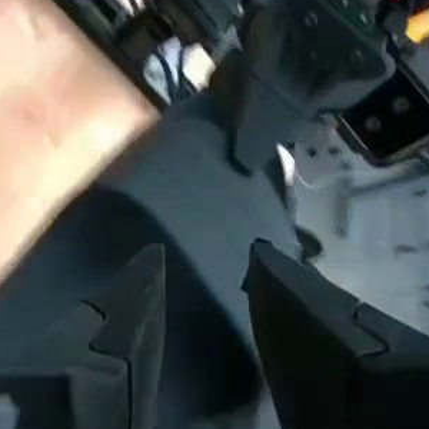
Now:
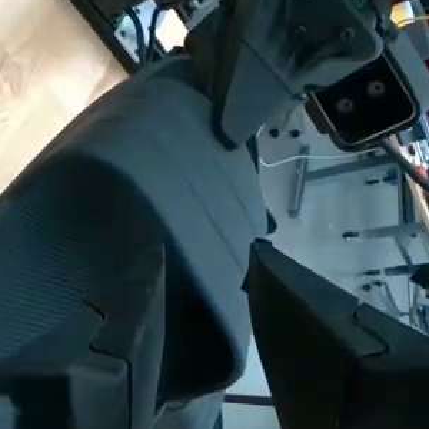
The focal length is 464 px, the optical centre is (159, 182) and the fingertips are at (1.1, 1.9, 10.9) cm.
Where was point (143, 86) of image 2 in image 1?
[167, 125]
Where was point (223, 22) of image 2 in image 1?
[238, 58]
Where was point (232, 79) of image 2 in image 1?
[244, 112]
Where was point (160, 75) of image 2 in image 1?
[184, 113]
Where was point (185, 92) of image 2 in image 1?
[202, 127]
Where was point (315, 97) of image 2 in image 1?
[341, 118]
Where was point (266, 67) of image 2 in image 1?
[277, 97]
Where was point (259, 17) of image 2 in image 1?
[267, 52]
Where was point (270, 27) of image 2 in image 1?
[279, 59]
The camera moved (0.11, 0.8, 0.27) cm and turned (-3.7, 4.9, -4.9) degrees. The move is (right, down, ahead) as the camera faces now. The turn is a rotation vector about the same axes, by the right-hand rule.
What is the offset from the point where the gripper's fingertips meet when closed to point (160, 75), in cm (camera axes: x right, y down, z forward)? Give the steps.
In image 1: (184, 113)
Lens distortion: small
Without the rotation = (184, 113) rotated by (3.7, -4.9, 4.9) degrees = (152, 83)
Parallax in x = 152 - 160 = -8 px, too small to triangulate
Depth ~ 17.7 cm
Right of the camera = (x - centre x) * depth / focal length = (160 - 159) * 17.7 / 464 = 0.0 cm
Down from the camera = (y - centre y) * depth / focal length = (75 - 182) * 17.7 / 464 = -4.1 cm
From the fingertips = (right, down, depth) - fingertips = (0.0, -4.1, 17.7) - (1.1, 1.9, 10.9) = (-1.1, -6.0, 6.8) cm
Between the fingers? no
